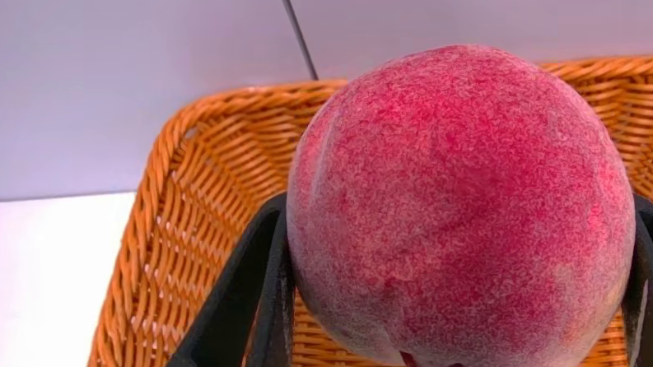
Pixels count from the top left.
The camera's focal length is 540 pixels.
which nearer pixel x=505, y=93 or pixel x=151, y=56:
pixel x=505, y=93
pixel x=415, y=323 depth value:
8.6 cm
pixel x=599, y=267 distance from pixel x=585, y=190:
1.3 cm
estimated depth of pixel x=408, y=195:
8.9 cm
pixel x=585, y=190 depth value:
8.5 cm
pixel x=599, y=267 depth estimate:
8.4 cm
